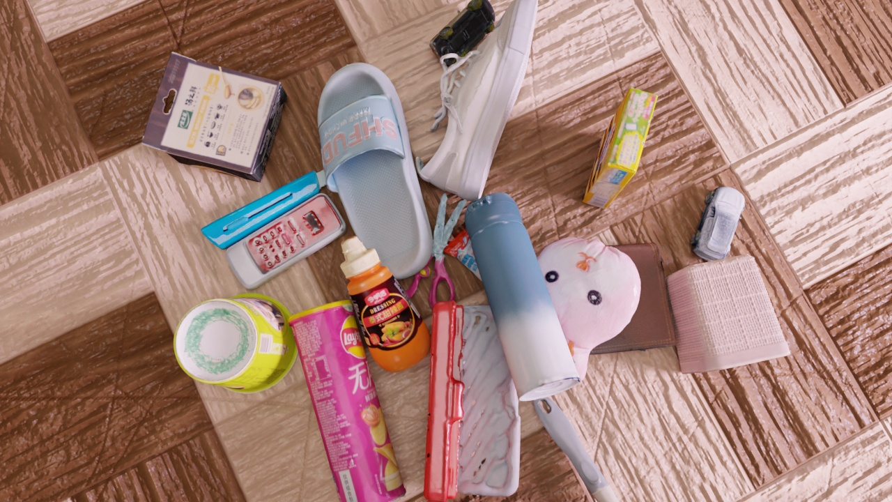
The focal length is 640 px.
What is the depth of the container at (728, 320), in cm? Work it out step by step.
Opposite edges: (676, 345), (779, 323)
Physical span across the line of sight ≈ 11.5 cm
Apparent span = √((779 - 676)² + (345 - 323)²) = 105 px
Distance from the camera = focal length × physical span / apparent span = 640 × 11.5 / 105 = 70.1 cm
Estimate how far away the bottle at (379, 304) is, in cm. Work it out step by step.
Opposite edges: (345, 239), (413, 366)
Physical span across the line of sight ≈ 15.2 cm
Apparent span = √((413 - 345)² + (366 - 239)²) = 144 px
Distance from the camera = focal length × physical span / apparent span = 640 × 15.2 / 144 = 67.6 cm
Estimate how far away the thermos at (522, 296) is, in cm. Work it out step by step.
Opposite edges: (485, 196), (552, 395)
Physical span across the line of sight ≈ 21.7 cm
Apparent span = √((552 - 485)² + (395 - 196)²) = 210 px
Distance from the camera = focal length × physical span / apparent span = 640 × 21.7 / 210 = 66.1 cm
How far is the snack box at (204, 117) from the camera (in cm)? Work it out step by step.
Opposite edges: (155, 100), (275, 135)
Physical span across the line of sight ≈ 14.3 cm
Apparent span = √((275 - 155)² + (135 - 100)²) = 125 px
Distance from the camera = focal length × physical span / apparent span = 640 × 14.3 / 125 = 73.2 cm
